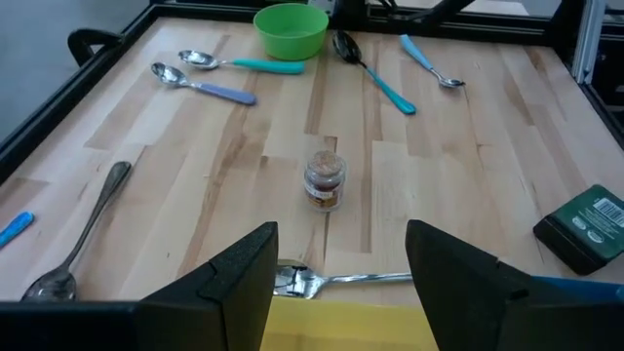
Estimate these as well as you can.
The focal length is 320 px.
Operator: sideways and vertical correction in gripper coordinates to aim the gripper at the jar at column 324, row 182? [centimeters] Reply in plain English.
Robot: Aligning the claw with the jar at column 324, row 182 in the tool frame takes 0.2 centimetres left and 4.9 centimetres down.
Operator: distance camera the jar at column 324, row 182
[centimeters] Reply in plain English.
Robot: The jar at column 324, row 182 appears at a camera distance of 29.5 centimetres.
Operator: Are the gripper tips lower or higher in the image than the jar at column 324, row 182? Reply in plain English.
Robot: The gripper tips are lower in the image.
